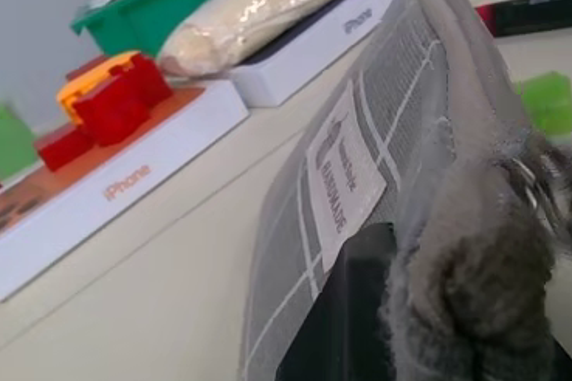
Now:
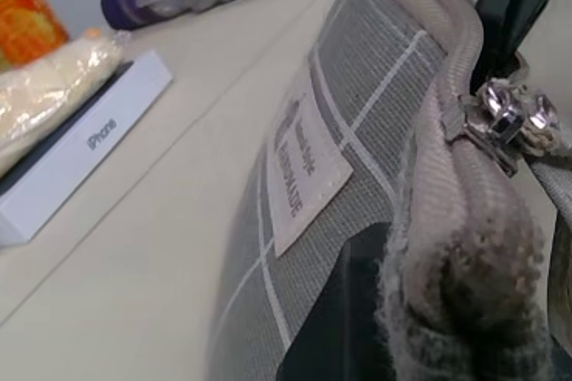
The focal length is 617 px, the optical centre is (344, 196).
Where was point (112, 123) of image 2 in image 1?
[369, 12]
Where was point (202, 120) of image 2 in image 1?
hidden
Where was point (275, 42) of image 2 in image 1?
out of view
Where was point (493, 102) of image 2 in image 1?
moved
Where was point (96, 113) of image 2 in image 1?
[357, 1]
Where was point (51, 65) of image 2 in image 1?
out of view
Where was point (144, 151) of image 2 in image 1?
hidden
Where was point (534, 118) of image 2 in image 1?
moved
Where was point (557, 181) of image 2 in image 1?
moved
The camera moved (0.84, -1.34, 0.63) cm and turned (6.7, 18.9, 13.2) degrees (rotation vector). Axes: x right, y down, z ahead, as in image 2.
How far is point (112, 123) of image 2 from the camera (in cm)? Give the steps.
In image 1: (369, 12)
Lens distortion: small
Without the rotation = (369, 12) rotated by (-6.7, -18.9, -13.2) degrees = (128, 104)
Shift in y = 104 - 123 = -19 px
Pixels from centre = 104 - 196 = -92 px
Depth = (focal length * move down - pixels from centre * move ahead) / shift = (617 * (-1.34) - (-92) * 0.63) / (-19) = (-826.78 - (-57.96)) / (-19) = -768.82 / (-19) = 40.5 cm
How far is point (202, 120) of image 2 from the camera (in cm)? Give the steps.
In image 1: hidden, so can't triangulate
Depth by eye ≈ 37.3 cm
